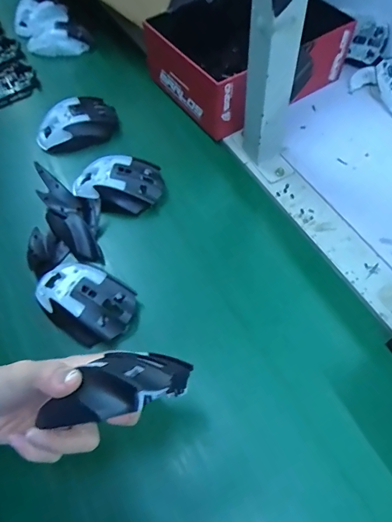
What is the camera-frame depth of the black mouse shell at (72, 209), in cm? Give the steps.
Edge pixels: (34, 162), (104, 264)
Physical span across the line of sight ≈ 15.5 cm
Span in the image = √((104 − 34)² + (264 − 162)²) = 124 px
Focal length ≈ 370 px
Depth = focal length × physical span ÷ span in the image = 370 × 15.5 ÷ 124 = 46.2 cm
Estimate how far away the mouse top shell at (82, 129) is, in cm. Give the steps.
Edge pixels: (36, 138), (117, 114)
Physical span across the line of sight ≈ 12.2 cm
Span in the image = √((117 − 36)² + (138 − 114)²) = 84 px
Depth = focal length × physical span ÷ span in the image = 370 × 12.2 ÷ 84 = 53.7 cm
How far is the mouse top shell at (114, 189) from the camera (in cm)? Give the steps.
Edge pixels: (76, 179), (164, 195)
Physical span across the line of sight ≈ 11.4 cm
Span in the image = √((164 − 76)² + (195 − 179)²) = 89 px
Depth = focal length × physical span ÷ span in the image = 370 × 11.4 ÷ 89 = 47.4 cm
